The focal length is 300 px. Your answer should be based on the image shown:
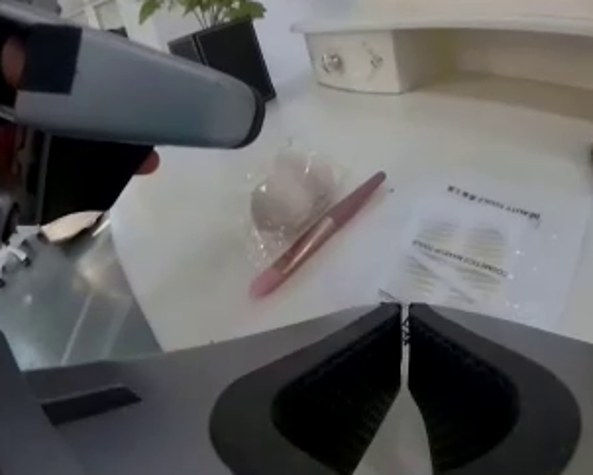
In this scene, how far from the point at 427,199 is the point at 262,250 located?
0.352ft

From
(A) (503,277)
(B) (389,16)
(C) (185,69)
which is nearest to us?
(C) (185,69)

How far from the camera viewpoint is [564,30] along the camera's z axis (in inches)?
4.23

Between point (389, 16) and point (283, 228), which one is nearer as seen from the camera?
point (283, 228)

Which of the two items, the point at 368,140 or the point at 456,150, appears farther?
the point at 368,140

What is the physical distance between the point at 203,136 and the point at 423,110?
0.231 m

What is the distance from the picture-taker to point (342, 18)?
29.7 cm

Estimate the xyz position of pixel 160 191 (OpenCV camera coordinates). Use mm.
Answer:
(-142, -42, 318)

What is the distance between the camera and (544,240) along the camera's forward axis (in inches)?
4.57

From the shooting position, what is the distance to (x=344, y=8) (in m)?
0.420

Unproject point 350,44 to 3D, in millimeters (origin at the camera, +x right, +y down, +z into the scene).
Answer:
(48, -215, 288)

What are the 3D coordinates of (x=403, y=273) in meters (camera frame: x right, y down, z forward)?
(0.051, 0.020, 0.144)

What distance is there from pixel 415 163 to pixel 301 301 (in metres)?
0.123

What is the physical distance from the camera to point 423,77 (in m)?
0.287

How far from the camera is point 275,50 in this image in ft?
2.314

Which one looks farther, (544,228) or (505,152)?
(505,152)

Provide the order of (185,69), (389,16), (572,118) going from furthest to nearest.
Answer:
(389,16) → (572,118) → (185,69)

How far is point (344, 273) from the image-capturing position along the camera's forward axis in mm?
160

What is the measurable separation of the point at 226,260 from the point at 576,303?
0.195 m

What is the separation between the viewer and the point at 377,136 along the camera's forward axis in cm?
24.2

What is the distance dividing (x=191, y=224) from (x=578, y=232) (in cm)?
26.5

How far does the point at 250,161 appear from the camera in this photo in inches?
11.43

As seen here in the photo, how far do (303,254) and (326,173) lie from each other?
0.071m
